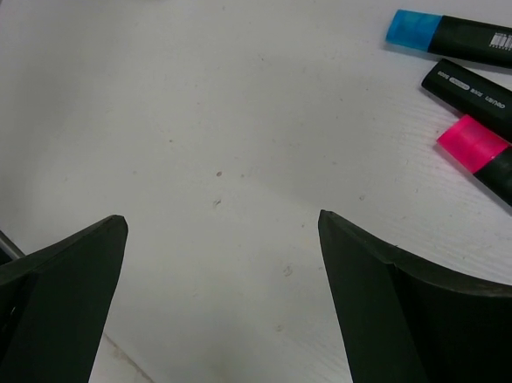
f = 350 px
(1) If each half of the frame held a separate inventory, which half's inventory, left or right, would contain the pink marker near (481, 152)?
Solution: Right
(2) If y counts upward from the bottom of the image, does min(y of the pink marker near (481, 152), y of the blue marker near (451, 32)) equal the y of the pink marker near (481, 152)?
Solution: Yes
(3) With y measured upward from the image's bottom edge, which of the pink marker near (481, 152) or the blue marker near (451, 32) comes first when sorting by y ascending?
Solution: The pink marker
